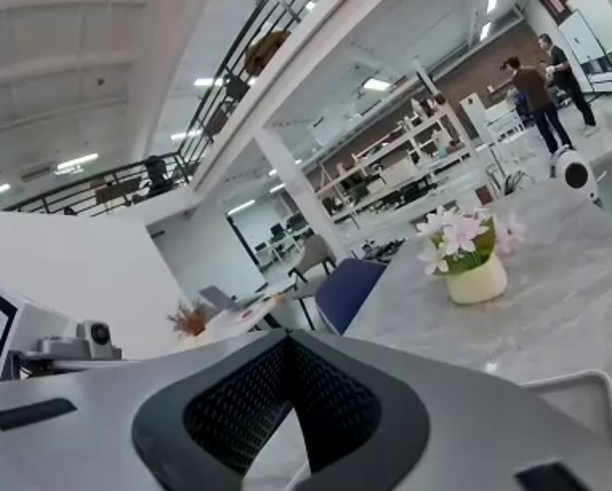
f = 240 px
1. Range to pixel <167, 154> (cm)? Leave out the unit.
457.1
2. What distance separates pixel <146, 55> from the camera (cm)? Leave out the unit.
345.9
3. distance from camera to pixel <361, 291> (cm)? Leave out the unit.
87.6
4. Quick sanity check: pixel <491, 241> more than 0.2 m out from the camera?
yes
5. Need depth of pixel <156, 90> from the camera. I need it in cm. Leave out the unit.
401.3
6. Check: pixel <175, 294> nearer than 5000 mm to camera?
yes
